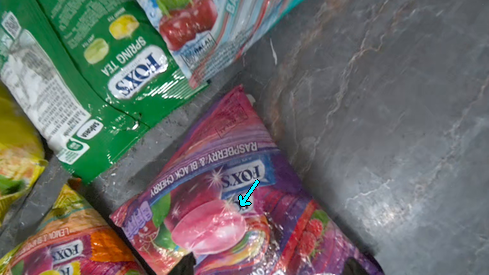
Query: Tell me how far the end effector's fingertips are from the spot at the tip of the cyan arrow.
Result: approx. 4.1 centimetres
